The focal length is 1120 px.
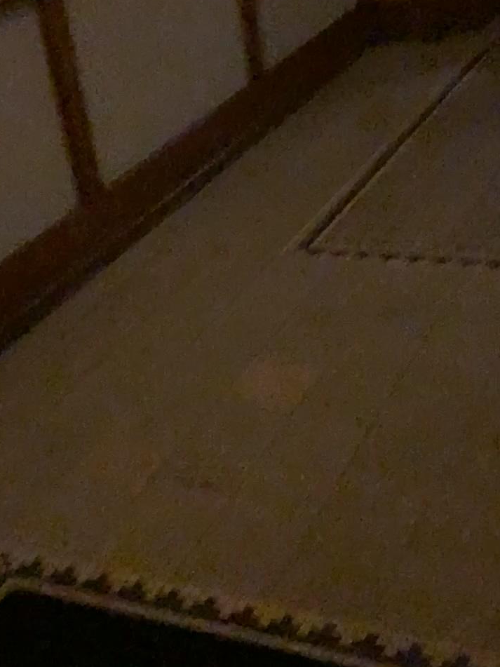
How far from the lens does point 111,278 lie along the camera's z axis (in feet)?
11.0

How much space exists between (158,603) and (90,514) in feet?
1.10

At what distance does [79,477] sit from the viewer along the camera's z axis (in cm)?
247

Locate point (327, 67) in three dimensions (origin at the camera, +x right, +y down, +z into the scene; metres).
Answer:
(0.34, -1.18, 4.92)

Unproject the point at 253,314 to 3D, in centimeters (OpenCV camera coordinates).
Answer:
(1, -5, 303)

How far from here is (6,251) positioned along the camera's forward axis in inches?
123

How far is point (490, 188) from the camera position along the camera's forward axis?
359 centimetres

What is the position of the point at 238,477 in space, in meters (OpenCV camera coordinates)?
(-0.03, 0.31, 2.40)

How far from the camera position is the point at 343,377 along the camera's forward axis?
8.85 feet

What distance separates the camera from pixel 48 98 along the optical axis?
3217 mm

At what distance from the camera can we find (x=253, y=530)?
2.24 metres

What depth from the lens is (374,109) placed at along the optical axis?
4434 millimetres

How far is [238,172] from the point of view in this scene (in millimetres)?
4004
